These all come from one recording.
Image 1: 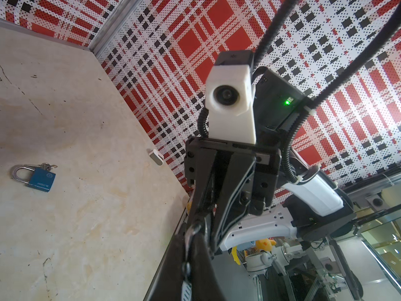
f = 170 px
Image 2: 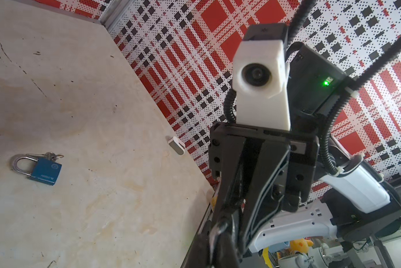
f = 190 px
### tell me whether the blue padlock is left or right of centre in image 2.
left

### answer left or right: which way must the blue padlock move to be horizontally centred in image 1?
right

